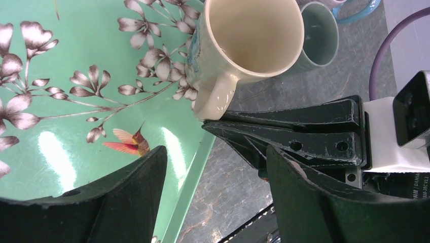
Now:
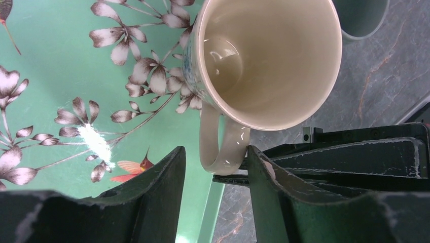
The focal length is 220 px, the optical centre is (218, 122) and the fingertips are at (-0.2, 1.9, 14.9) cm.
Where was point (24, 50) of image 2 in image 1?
[62, 18]
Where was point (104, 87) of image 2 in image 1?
[118, 62]
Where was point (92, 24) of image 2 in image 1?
[121, 12]
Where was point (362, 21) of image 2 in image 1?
[321, 55]
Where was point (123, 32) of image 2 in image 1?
[144, 25]
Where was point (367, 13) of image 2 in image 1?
[325, 51]
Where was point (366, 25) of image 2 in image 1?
[324, 58]
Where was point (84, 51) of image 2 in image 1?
[110, 31]
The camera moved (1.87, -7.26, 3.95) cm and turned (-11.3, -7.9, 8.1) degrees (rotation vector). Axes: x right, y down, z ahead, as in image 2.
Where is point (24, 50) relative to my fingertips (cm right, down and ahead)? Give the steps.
In image 1: (62, 18)
Lens distortion: small
Corrected for the turn = (62, 18) rotated by (11.3, 7.9, -8.1) degrees = (75, -6)
Disparity in y = -6 - 50 = -56 px
Pixels from centre = -6 - 122 = -128 px
Depth = (focal length × move down - pixels from centre × move ahead) / disparity = (220 × (-7.26) - (-128) × 3.95) / (-56) = (-1597.2 - (-505.6)) / (-56) = -1091.6 / (-56) = 19.5 cm
Right of the camera ≈ -17.4 cm
Down from the camera ≈ -6.4 cm
Offset = (right, down, depth) - fingertips = (-17.4, -6.4, 19.5) - (-0.2, 1.9, 14.9) = (-17.2, -8.3, 4.6) cm
Between the fingers? no
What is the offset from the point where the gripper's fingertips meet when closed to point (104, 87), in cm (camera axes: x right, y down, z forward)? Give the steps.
In image 1: (118, 62)
Lens distortion: small
Corrected for the turn = (118, 62) rotated by (11.3, 7.9, -8.1) degrees = (137, 30)
Disparity in y = 30 - 87 = -57 px
Pixels from centre = 30 - 122 = -92 px
Depth = (focal length × move down - pixels from centre × move ahead) / disparity = (220 × (-7.26) - (-92) × 3.95) / (-57) = (-1597.2 - (-363.4)) / (-57) = -1233.8 / (-57) = 21.6 cm
Right of the camera = (x - centre x) × depth / focal length = (104 - 218) × 21.6 / 220 = -11.2 cm
Down from the camera = (y - centre y) × depth / focal length = (87 - 122) × 21.6 / 220 = -3.4 cm
Offset = (right, down, depth) - fingertips = (-11.2, -3.4, 21.6) - (-0.2, 1.9, 14.9) = (-11.0, -5.3, 6.7) cm
Between the fingers? no
